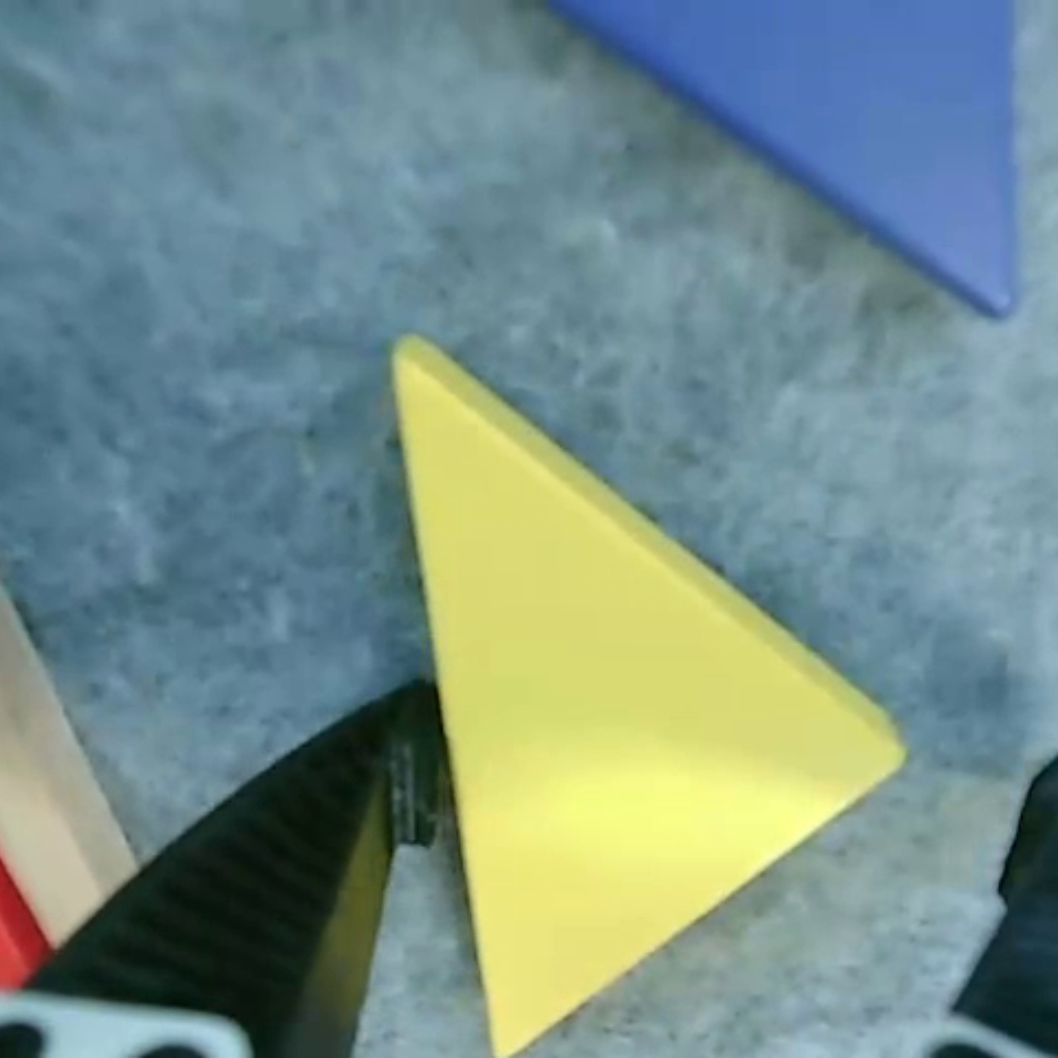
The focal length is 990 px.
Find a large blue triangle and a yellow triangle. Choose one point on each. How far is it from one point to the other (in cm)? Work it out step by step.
Large blue triangle: pixel (878, 100), depth ≈ 7.9 cm
Yellow triangle: pixel (651, 739), depth ≈ 10.7 cm
Difference across the image ≈ 5.8 cm
Depth difference = 10.7 - 7.9 = 2.8 cm
Distance = sqrt(difference across the image^2 + depth difference^2) = sqrt(5.8^2 + 2.8^2) = 6.4 cm
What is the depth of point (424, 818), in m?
0.109
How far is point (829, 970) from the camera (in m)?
0.132
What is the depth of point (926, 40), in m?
0.077
